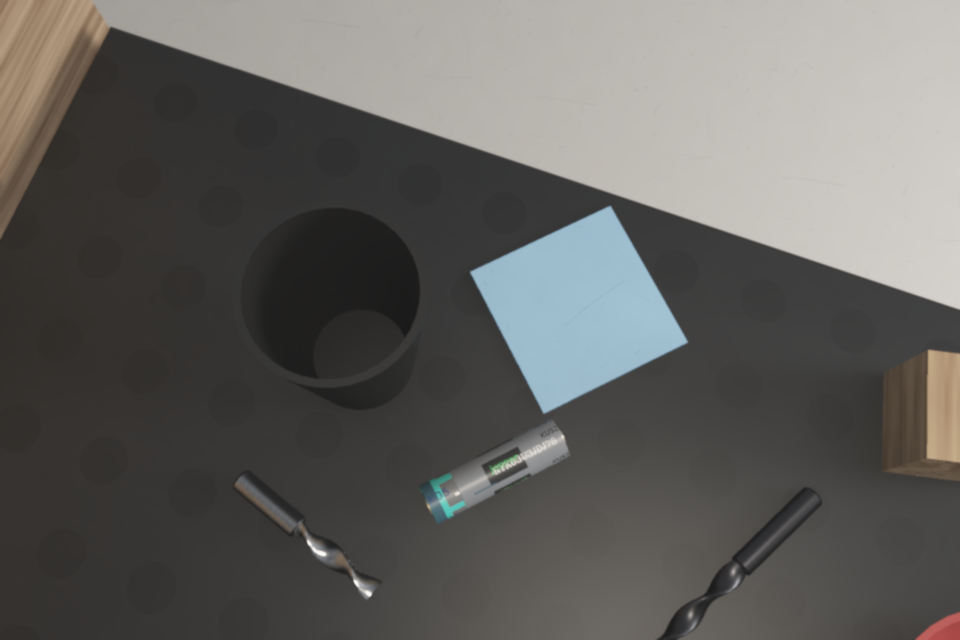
Estimate the camera's range to the tile located at (577, 309). Measure in meters. A rough figure will do.
=> 0.46 m
At what distance from the camera does the battery located at (494, 470) appear, in meters? A rough figure will do.
=> 0.42 m
What's the z-distance of the spot at pixel (294, 293) from the camera, in meters? A rough figure will do.
=> 0.41 m
Taking 0.8 m as the threshold, is the spot at pixel (956, 295) beyond it from the camera? Answer yes or no.
=> Yes
what is distance of the spot at pixel (925, 292) to the camera
Measure in meters. A rough figure will do.
=> 1.37 m
The spot at pixel (690, 83) or the spot at pixel (659, 394): which one is nearer the camera?
=> The spot at pixel (659, 394)
Checking: how far is the spot at pixel (623, 565) from my camera right now, in meters? A rough figure will do.
=> 0.43 m
